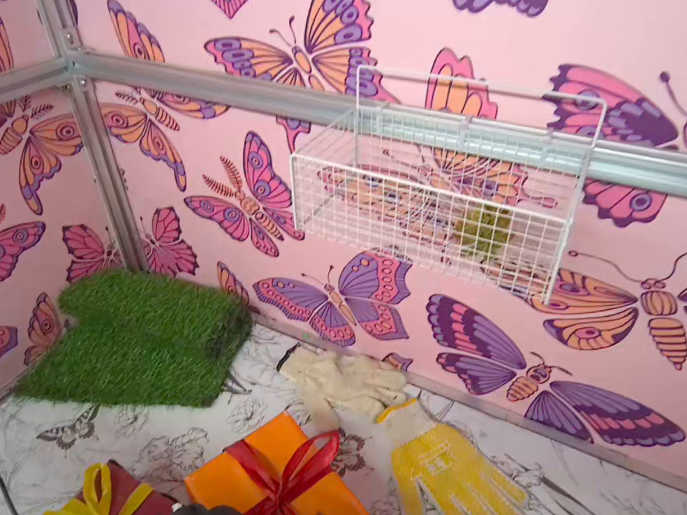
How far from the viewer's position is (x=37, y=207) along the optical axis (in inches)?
31.42

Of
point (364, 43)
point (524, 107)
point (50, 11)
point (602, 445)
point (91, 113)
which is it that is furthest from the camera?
point (91, 113)

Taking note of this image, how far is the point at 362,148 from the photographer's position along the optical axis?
0.639m

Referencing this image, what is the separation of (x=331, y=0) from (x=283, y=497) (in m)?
0.531

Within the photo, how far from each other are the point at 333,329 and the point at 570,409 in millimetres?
397

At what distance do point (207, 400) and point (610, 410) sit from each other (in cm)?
59.7

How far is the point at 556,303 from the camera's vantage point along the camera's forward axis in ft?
2.030

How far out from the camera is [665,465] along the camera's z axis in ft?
2.139

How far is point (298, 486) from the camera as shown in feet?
1.643

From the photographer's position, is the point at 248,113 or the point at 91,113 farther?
the point at 91,113

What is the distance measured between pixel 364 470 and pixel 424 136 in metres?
0.420

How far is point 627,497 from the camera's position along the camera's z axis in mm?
608

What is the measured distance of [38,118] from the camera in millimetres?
771

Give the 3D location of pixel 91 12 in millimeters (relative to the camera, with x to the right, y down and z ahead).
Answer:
(-382, -341, 740)

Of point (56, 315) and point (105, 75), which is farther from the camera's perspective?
point (56, 315)

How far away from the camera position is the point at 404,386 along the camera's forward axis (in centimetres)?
75.1

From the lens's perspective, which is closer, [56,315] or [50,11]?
[50,11]

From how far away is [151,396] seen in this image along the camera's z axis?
72.6 cm

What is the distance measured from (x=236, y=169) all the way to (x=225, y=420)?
14.39 inches

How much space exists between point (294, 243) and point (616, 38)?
49.8 centimetres

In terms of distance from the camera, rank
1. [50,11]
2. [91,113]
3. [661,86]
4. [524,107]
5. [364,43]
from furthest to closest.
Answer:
[91,113] → [50,11] → [364,43] → [524,107] → [661,86]

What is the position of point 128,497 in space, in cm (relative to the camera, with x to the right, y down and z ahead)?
(-25.1, 26.3, 53.2)

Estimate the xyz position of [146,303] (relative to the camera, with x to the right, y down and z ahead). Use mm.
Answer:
(-352, 79, 838)
